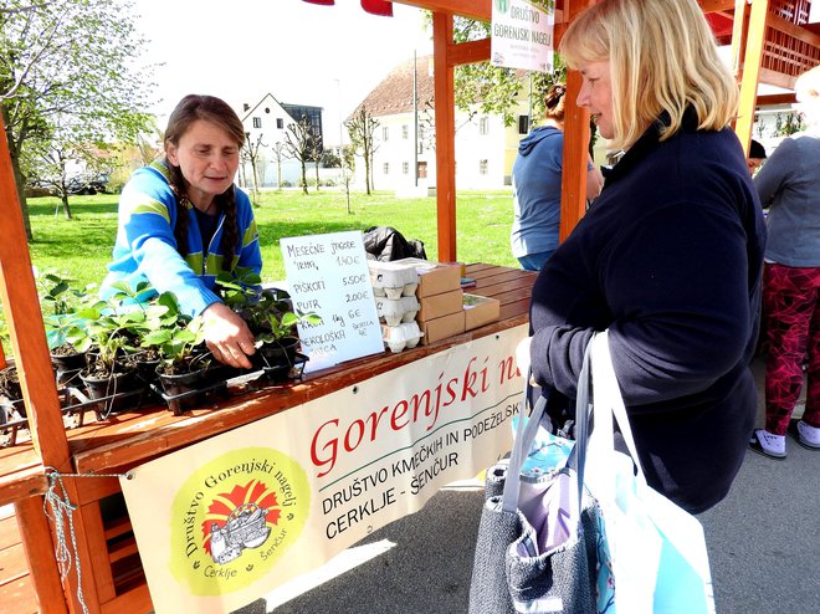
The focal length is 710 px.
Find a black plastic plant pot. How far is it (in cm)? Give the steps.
Location: (190, 388)
Endpoints: (163, 395), (224, 380)
Size in the image = sqrt((224 - 163)^2 + (395 - 380)^2) = 63 px
True size ≈ 12.5 cm
Distance = focal length * true size / size in the image = 710 * 12.5 / 63 = 140.9 cm
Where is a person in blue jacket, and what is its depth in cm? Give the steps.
Location: (190, 224)
Endpoints: (185, 97), (220, 361)
Size in the image = sqrt((220 - 185)^2 + (361 - 97)^2) = 266 px
True size ≈ 63.8 cm
Distance = focal length * true size / size in the image = 710 * 63.8 / 266 = 170.3 cm
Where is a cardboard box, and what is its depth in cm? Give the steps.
Location: (435, 276)
Endpoints: (394, 261), (460, 282)
Size in the image = sqrt((460 - 394)^2 + (282 - 261)^2) = 69 px
True size ≈ 18.0 cm
Distance = focal length * true size / size in the image = 710 * 18.0 / 69 = 185.2 cm
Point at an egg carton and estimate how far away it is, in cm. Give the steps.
Location: (393, 279)
Endpoints: (370, 274), (418, 285)
Size in the image = sqrt((418 - 370)^2 + (285 - 274)^2) = 49 px
True size ≈ 11.9 cm
Distance = focal length * true size / size in the image = 710 * 11.9 / 49 = 172.4 cm
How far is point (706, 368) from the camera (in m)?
1.096
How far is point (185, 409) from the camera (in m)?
1.444
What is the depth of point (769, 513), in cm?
236.5
